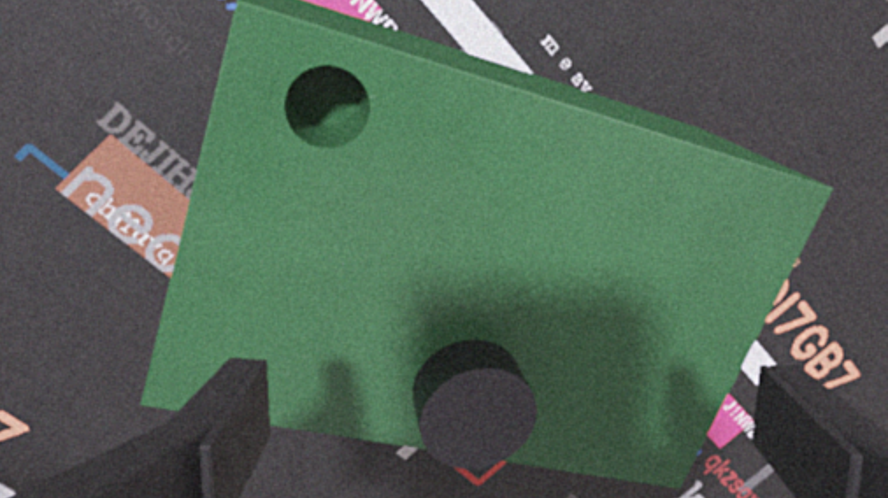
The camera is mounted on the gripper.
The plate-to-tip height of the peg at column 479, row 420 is 1.4 centimetres.
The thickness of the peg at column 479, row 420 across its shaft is 3.2 centimetres.
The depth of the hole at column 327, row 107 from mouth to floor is 2.4 centimetres.
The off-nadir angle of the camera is 26 deg.
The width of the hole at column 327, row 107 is 2.0 centimetres.
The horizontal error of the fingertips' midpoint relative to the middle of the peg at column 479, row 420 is 4.3 centimetres.
